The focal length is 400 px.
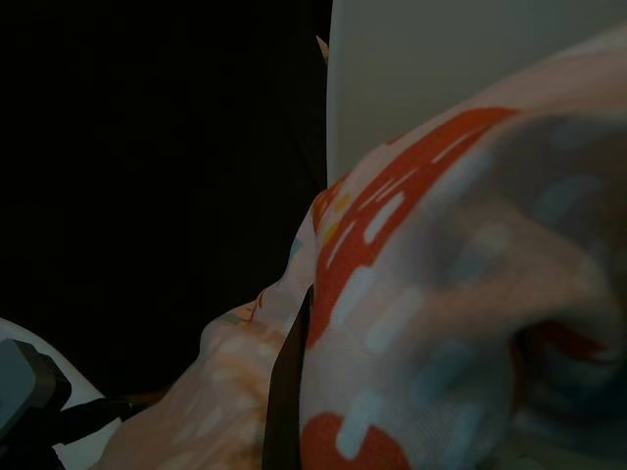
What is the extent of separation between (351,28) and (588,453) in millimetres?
330

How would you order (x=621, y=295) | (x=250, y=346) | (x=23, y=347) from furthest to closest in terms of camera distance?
(x=23, y=347), (x=250, y=346), (x=621, y=295)

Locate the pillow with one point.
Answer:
(460, 295)

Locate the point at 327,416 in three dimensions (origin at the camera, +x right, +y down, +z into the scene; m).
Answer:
(0.002, 0.030, 0.063)

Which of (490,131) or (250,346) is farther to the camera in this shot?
(250,346)

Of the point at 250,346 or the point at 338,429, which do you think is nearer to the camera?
the point at 338,429

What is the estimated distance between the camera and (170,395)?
0.456 feet

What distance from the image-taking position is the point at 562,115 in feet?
0.197

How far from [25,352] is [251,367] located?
0.188 m

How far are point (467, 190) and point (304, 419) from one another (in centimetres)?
4.6

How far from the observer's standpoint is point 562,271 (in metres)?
0.061

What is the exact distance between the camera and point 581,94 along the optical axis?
0.208ft

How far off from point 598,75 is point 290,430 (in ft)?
0.259

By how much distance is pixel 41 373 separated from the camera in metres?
0.227

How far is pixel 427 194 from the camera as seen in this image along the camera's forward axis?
0.063 m

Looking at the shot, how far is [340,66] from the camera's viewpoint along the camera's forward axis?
339 millimetres

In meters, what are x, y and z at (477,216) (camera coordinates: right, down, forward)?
(0.026, -0.002, 0.063)

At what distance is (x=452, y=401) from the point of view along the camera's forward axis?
60 millimetres
